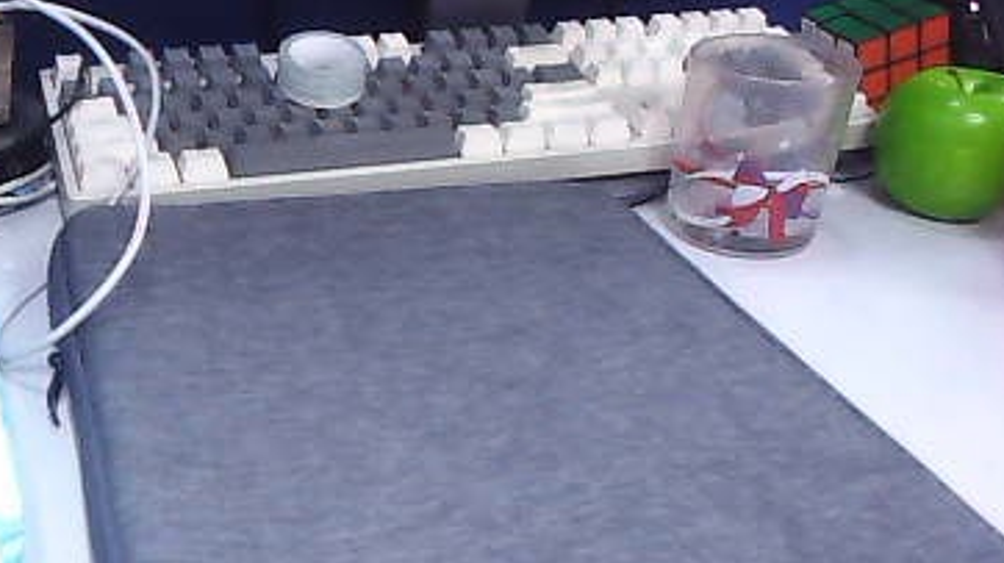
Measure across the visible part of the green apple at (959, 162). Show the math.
True size ≈ 7.8 cm
Edge pixels: (959, 67), (959, 220)
Size in pixels = 220 − 67 = 153 px
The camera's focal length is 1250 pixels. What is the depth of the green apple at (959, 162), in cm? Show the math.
Distance from the camera = focal length × true size / size in pixels = 1250 × 7.8 / 153 = 63.7 cm
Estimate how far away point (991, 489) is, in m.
0.456
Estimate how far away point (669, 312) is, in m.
0.518
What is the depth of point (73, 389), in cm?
46.0
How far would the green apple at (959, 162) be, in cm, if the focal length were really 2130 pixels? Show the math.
Distance from the camera = focal length × true size / size in pixels = 2130 × 7.8 / 153 = 108.6 cm
